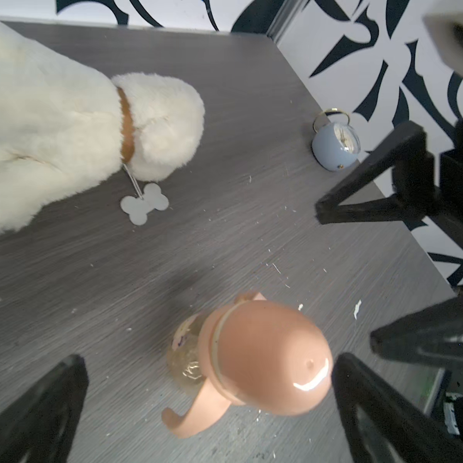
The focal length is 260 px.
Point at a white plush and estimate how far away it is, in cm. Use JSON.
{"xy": [14, 103], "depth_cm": 17.3}
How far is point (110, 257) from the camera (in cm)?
27.1
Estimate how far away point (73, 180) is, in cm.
24.4
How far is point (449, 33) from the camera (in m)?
0.10
